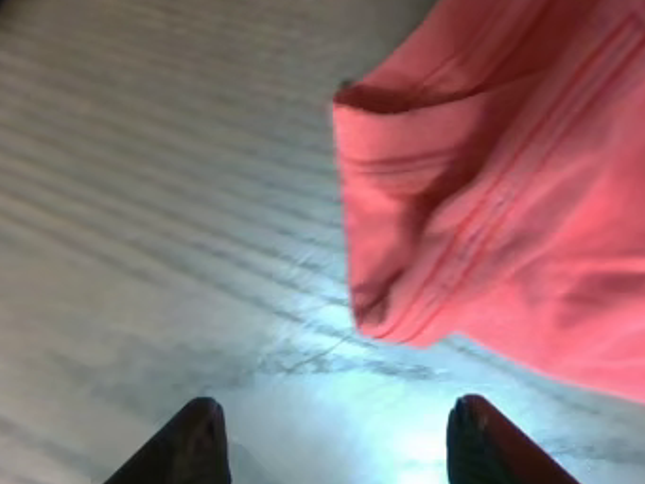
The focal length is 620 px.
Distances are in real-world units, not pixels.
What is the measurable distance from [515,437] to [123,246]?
0.146 m

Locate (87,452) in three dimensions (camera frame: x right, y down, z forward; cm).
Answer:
(-8.0, 7.2, 21.4)

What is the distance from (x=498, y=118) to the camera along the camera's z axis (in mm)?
152

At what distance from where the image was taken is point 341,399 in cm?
18.8

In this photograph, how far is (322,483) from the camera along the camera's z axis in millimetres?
195

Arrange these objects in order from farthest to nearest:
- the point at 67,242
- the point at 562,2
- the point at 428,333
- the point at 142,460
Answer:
the point at 67,242, the point at 428,333, the point at 562,2, the point at 142,460

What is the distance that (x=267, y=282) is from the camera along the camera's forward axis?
7.27 inches

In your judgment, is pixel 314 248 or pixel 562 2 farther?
pixel 314 248

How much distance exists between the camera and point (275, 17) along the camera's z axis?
16.7 cm

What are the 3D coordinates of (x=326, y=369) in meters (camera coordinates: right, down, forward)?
(0.001, 0.038, 0.187)

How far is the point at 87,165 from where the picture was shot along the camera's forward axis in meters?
0.190

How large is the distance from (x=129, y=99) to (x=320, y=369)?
9.9cm

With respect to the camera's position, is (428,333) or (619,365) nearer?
(619,365)

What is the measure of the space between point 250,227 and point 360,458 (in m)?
0.078

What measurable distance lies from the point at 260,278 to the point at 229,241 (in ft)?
0.047

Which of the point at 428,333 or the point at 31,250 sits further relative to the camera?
the point at 31,250

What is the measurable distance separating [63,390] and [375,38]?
153mm

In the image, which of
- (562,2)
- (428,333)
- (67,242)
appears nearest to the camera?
(562,2)

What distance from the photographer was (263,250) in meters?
0.183

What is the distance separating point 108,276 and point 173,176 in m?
0.040

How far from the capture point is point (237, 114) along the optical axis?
17.5 cm

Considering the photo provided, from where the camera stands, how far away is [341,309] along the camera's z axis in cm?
18.1

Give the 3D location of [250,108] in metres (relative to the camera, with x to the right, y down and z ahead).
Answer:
(-0.020, -0.038, 0.174)
